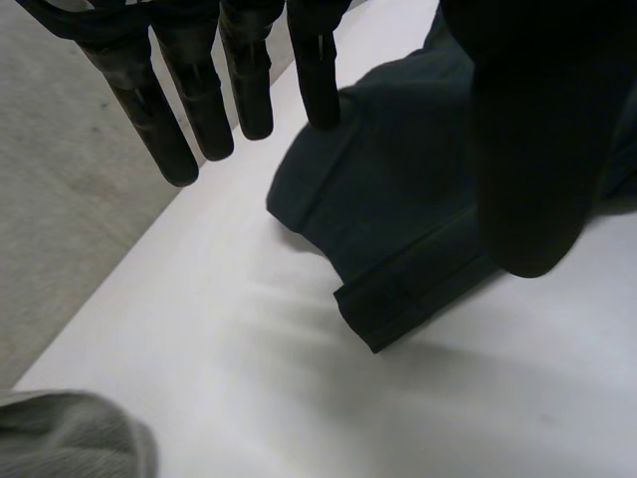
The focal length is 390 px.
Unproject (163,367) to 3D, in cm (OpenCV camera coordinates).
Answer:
(-12.7, 10.2, 31.6)

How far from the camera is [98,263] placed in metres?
0.584

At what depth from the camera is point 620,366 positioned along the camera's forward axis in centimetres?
14.5

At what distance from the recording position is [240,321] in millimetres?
295

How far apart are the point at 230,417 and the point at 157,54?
0.616 metres

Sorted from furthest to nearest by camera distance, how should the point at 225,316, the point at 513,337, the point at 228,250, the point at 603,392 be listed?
the point at 228,250 → the point at 225,316 → the point at 513,337 → the point at 603,392

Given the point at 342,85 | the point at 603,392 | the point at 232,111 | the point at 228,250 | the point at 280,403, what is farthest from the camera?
the point at 232,111

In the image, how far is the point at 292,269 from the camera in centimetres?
30.0

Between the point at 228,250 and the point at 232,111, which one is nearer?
the point at 228,250

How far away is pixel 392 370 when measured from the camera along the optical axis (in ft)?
0.643

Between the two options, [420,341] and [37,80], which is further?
[37,80]

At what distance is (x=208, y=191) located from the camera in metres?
0.560

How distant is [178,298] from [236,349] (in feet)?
0.444

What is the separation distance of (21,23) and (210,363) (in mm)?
548

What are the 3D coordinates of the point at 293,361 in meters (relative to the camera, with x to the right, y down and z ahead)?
(-0.016, 0.072, 0.235)

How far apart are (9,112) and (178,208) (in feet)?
0.797

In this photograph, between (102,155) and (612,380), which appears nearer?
(612,380)

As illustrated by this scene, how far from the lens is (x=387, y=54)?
492mm

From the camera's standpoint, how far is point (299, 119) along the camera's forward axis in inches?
20.67

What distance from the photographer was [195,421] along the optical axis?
0.250 meters

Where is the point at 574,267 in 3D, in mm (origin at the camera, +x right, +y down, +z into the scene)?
(119, 12, 181)

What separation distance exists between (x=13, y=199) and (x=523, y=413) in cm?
61.8

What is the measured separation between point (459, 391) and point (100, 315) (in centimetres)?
47.0
